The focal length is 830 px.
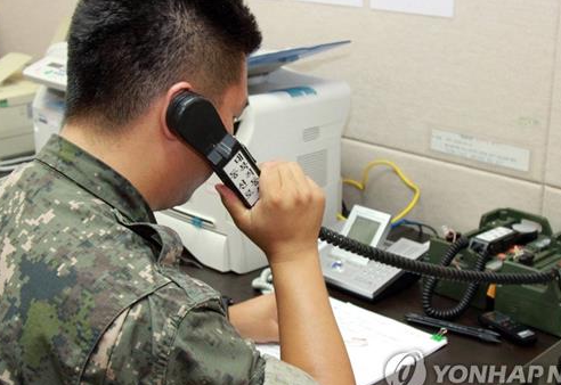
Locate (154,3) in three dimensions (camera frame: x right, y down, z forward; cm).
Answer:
(-15, -23, 101)

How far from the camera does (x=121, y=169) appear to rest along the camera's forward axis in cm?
102

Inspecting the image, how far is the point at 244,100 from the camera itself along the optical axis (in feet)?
3.74

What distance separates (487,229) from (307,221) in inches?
22.5

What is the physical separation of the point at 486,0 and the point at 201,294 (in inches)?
41.0

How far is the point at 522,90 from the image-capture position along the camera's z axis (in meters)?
1.68

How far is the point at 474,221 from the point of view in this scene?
5.97 ft

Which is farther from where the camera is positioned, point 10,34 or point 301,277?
point 10,34

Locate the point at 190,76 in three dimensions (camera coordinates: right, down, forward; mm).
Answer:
(-111, -143, 1032)

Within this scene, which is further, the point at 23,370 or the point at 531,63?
the point at 531,63

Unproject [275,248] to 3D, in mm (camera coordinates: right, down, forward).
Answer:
(-7, 76, 1126)

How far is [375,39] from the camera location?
1.89 m

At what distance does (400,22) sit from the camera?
183cm

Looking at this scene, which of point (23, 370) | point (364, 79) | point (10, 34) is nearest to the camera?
point (23, 370)

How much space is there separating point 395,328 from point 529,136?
54 cm

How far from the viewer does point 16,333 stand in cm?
89

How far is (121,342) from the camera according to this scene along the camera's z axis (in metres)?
0.86

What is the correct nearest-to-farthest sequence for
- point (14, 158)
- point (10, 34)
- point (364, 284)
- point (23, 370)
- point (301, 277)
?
point (23, 370)
point (301, 277)
point (364, 284)
point (14, 158)
point (10, 34)

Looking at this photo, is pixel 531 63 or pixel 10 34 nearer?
pixel 531 63

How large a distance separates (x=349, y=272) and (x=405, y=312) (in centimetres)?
14

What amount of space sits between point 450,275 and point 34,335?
0.76 metres

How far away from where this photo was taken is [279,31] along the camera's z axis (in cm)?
209

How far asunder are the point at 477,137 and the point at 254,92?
49 centimetres
